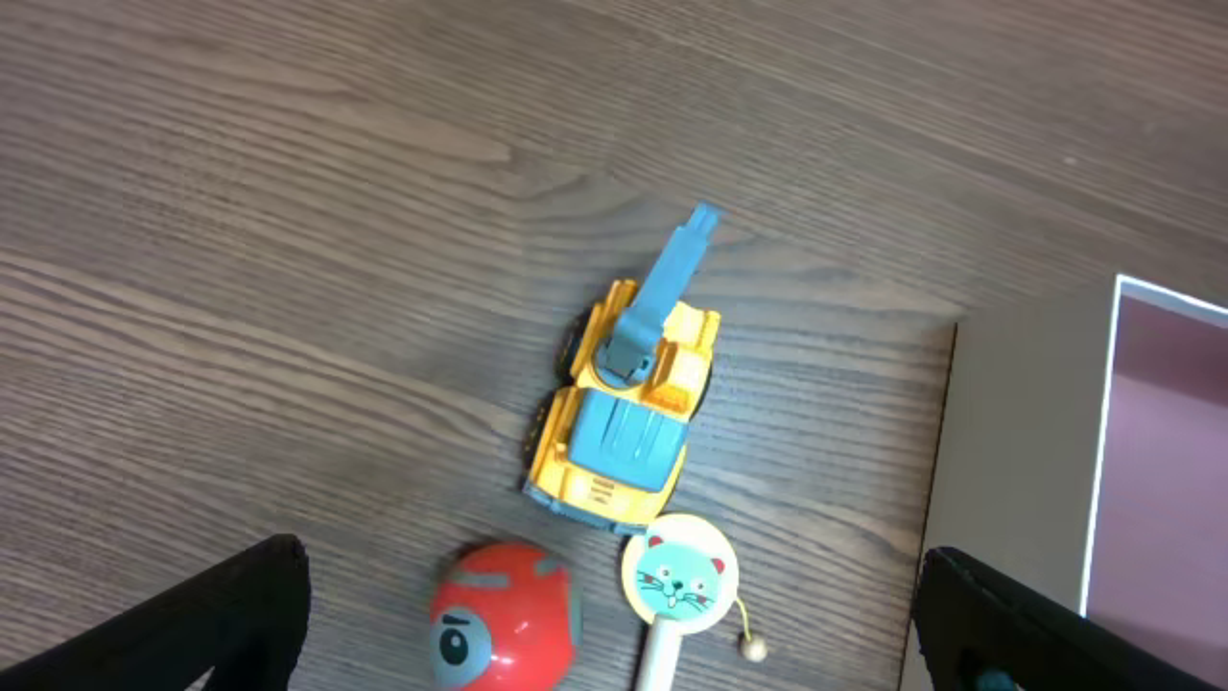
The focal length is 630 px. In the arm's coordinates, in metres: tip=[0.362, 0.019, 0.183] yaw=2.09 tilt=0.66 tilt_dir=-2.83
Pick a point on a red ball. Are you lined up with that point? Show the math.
Red ball: at (505, 607)
Where the gripper would land if it went straight down: (552, 506)
Error right in the image ≈ -0.017 m
Error up in the image ≈ -0.034 m
Image right, in the arm's axes = (cos(yaw), sin(yaw)) = (cos(2.09), sin(2.09)) = (-0.496, 0.868)
Image up, in the arm's axes = (-sin(yaw), cos(yaw)) = (-0.868, -0.496)
Move = error right · image right + error up · image up = -0.017 · (-0.496, 0.868) + (-0.034) · (-0.868, -0.496) = (0.038, 0.002) m
Goal = tip + move = (0.362, 0.019) + (0.038, 0.002) = (0.400, 0.021) m
Length of the move = √(0.038² + 0.002²) = 0.038 m
Lined up (within 0.02 m)? 0.038 ≥ 0.02, so no
